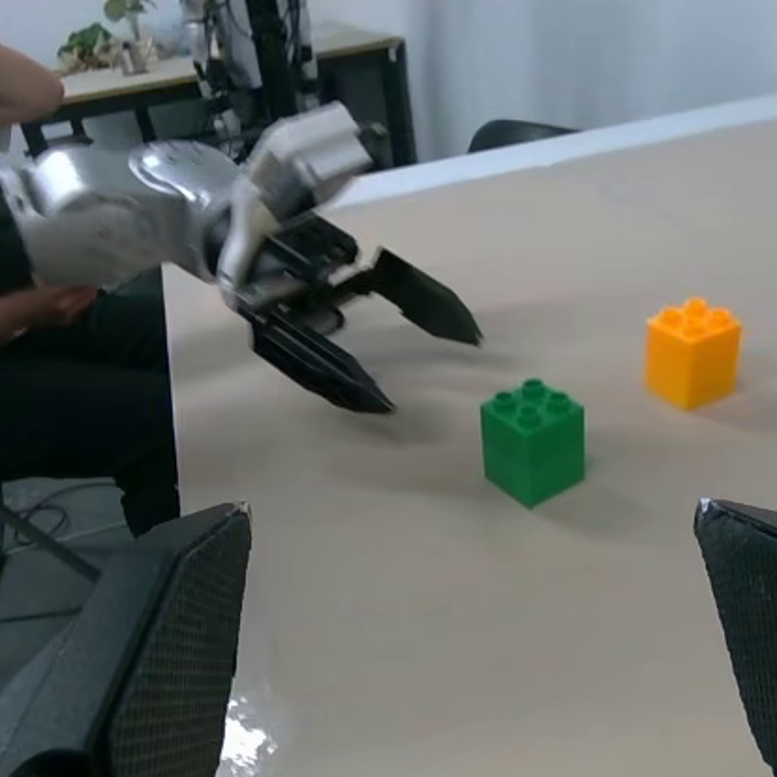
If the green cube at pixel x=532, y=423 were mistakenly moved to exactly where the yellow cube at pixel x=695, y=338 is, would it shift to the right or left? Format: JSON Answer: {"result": "right"}
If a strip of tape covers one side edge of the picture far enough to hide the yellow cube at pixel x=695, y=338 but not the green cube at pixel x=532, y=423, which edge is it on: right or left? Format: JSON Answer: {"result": "right"}
